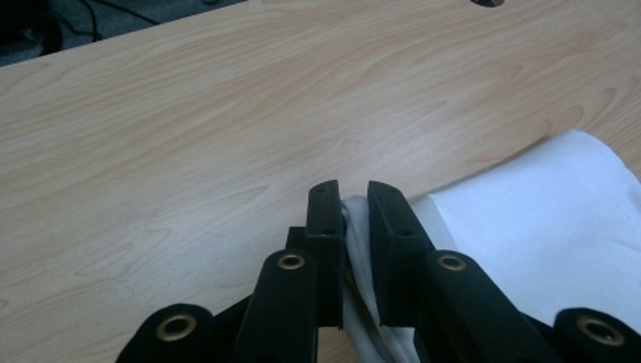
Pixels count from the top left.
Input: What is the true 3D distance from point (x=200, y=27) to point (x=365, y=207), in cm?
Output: 28.7 centimeters
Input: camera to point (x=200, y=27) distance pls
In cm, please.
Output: 30.9 centimeters
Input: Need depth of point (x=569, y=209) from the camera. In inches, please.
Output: 9.8 inches
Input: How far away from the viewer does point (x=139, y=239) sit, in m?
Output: 0.220 meters
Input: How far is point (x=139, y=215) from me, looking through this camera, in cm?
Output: 22.7 centimeters
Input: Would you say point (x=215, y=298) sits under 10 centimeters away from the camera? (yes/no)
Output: no
